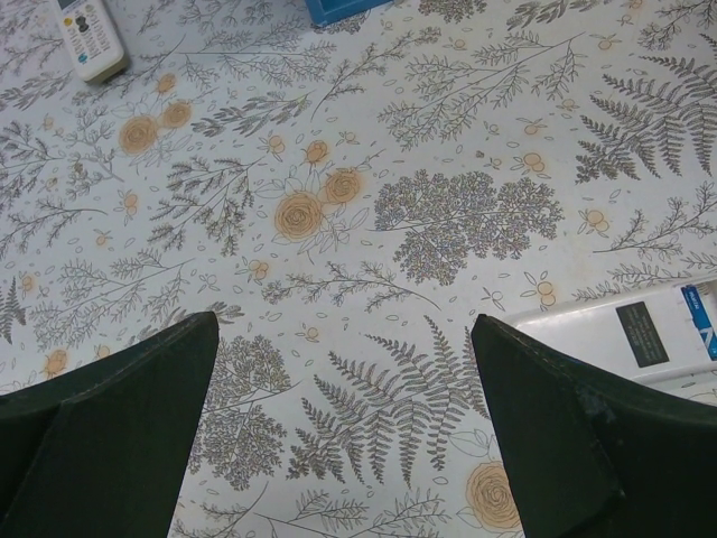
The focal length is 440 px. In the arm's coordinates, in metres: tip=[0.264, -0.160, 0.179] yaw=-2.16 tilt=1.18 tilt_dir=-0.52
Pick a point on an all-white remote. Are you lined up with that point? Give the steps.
All-white remote: at (91, 38)
Going straight down, the gripper lands at: (387, 366)
Error right in the image: about -0.273 m
Error up in the image: about 0.304 m
Image right, in the arm's axes = (cos(yaw), sin(yaw)) = (cos(-2.16), sin(-2.16)) = (-0.556, -0.831)
Image up, in the arm's axes = (-sin(yaw), cos(yaw)) = (0.831, -0.556)
Move = error right * image right + error up * image up = -0.273 * (-0.556, -0.831) + 0.304 * (0.831, -0.556) = (0.404, 0.058) m
New position = tip + move = (0.264, -0.160) + (0.404, 0.058) = (0.668, -0.102) m
Distance to move = sqrt(0.404^2 + 0.058^2) = 0.408 m
Lined up (within 0.02 m)? 0.408 >= 0.02, so no
